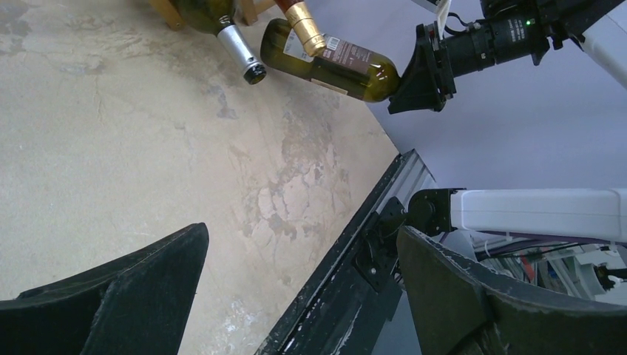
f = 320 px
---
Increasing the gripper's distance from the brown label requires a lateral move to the left.
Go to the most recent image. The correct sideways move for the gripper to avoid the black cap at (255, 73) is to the right.
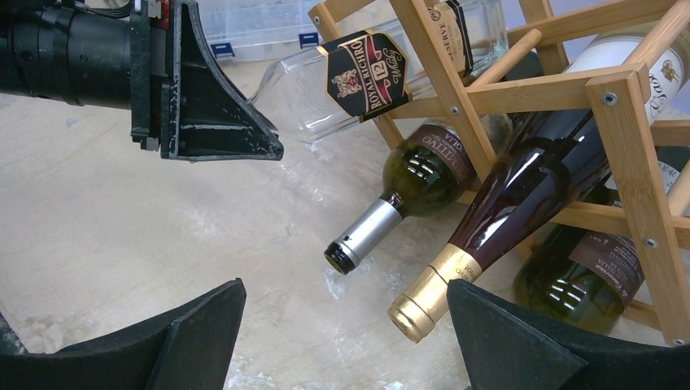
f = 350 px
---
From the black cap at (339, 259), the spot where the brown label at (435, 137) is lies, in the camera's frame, 3.3 in right, 4.0 in up and 0.8 in forward.
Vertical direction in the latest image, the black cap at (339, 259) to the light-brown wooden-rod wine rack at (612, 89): up.
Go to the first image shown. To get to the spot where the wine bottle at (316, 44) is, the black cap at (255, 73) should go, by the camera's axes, 2.9 in right, 1.7 in up and 0.8 in forward.
